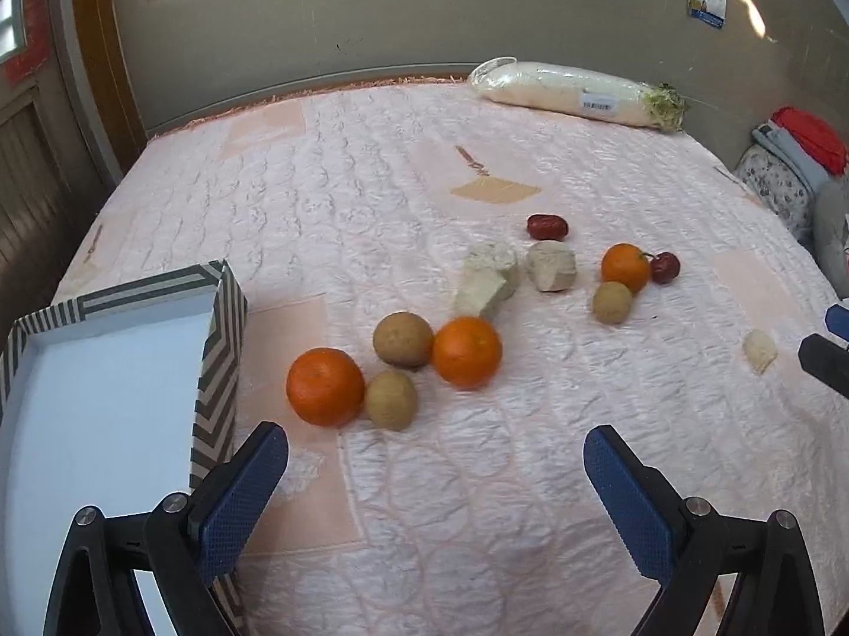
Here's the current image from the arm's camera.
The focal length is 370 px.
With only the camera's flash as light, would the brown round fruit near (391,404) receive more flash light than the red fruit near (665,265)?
yes

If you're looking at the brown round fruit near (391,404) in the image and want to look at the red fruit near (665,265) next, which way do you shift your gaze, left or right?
right

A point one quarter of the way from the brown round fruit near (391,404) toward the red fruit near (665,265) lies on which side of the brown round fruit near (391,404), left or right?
right

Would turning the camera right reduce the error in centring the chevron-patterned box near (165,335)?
no

